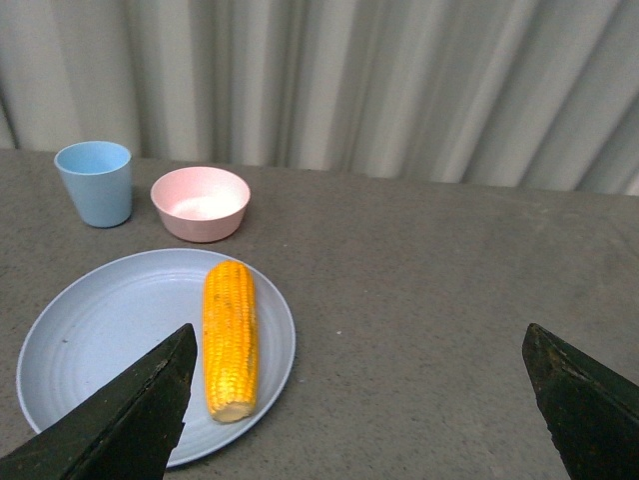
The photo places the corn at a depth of 13.6 inches.
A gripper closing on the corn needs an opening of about 1.8 inches.
